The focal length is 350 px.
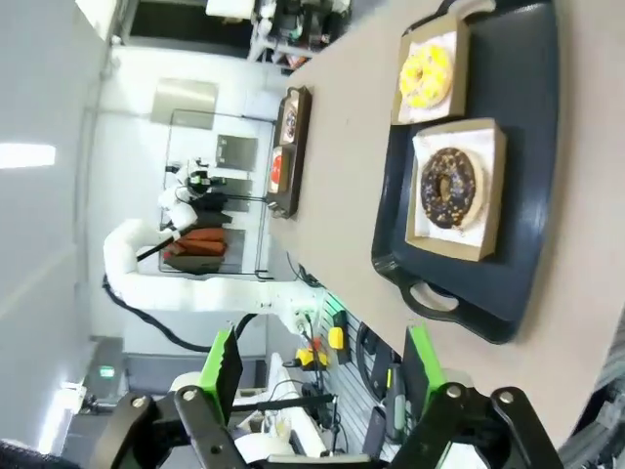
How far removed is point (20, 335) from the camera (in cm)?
220.6

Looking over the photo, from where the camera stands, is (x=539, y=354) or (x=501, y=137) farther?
(x=501, y=137)

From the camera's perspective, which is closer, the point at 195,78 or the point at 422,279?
the point at 422,279

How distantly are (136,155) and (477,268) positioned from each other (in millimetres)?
4568

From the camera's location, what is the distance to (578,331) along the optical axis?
24.2 cm

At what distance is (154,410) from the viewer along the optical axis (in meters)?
0.096

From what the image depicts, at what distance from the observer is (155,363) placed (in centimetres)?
445.3

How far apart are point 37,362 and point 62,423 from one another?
2.625 feet

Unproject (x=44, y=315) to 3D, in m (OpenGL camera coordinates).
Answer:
(-2.701, -0.725, -2.772)

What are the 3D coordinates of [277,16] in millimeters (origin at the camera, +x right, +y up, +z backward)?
(-329, 2080, -2780)

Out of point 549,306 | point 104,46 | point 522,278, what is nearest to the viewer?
point 549,306

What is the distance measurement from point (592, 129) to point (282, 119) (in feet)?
3.378

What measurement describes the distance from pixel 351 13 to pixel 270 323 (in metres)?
3.571

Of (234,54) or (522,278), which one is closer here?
(522,278)

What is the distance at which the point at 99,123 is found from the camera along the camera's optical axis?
12.578 feet

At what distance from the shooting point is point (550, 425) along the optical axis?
249mm

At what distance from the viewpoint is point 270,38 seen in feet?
9.509

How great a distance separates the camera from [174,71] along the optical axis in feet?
13.216

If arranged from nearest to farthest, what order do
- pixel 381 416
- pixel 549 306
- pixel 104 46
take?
pixel 549 306 → pixel 381 416 → pixel 104 46

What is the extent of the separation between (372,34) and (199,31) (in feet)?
14.924

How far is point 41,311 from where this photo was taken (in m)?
2.696

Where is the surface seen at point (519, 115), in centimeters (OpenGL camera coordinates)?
(21.7, 13.4, -31.3)

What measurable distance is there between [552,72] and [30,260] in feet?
11.744
